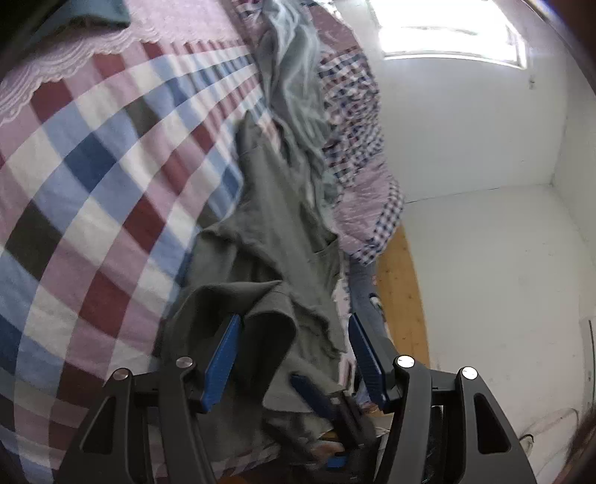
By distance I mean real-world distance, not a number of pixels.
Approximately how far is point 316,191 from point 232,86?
1.020ft

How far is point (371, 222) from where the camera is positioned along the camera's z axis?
0.978 m

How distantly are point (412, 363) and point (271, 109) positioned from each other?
495 millimetres

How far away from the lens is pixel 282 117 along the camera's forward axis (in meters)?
0.421

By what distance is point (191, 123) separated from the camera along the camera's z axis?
0.476 feet

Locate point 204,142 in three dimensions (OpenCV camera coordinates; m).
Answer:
(-0.073, -0.095, 0.161)

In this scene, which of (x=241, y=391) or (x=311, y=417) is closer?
(x=241, y=391)

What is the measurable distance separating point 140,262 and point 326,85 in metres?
0.765

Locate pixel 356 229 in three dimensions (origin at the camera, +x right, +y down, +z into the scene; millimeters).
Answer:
(270, -126, 954)

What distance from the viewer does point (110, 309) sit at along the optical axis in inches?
3.29

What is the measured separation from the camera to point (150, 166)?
0.360ft

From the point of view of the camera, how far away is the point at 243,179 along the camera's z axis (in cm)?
22.0

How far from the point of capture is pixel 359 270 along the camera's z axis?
3.830 ft

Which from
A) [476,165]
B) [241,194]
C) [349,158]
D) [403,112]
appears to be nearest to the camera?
[241,194]

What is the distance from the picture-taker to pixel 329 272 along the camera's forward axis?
0.558m

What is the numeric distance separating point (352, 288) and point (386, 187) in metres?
0.535

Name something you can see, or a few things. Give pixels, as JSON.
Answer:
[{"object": "grey garment", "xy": [282, 223]}, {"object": "checked bed", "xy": [92, 186]}]

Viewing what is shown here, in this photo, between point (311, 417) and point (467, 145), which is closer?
point (311, 417)
